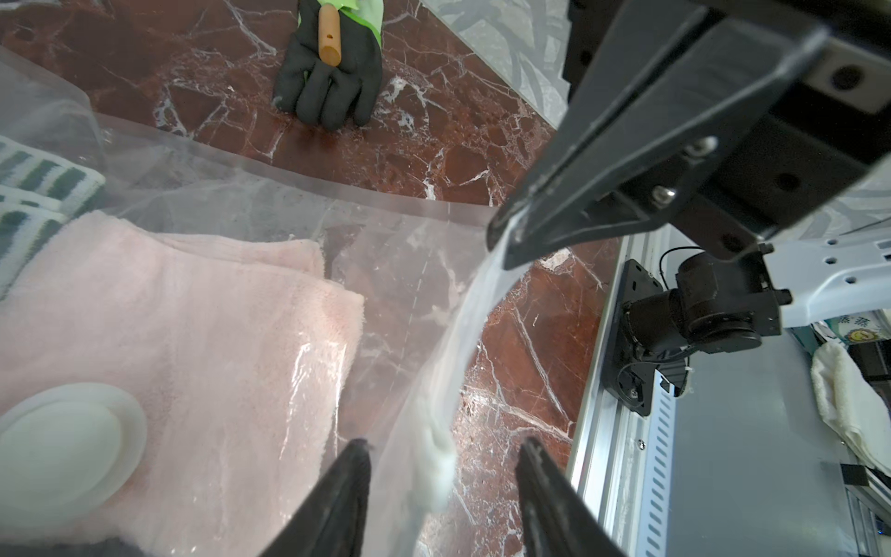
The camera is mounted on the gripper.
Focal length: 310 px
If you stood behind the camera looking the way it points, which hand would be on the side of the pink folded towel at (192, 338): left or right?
Left.
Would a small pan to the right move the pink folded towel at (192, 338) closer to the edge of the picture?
Yes.
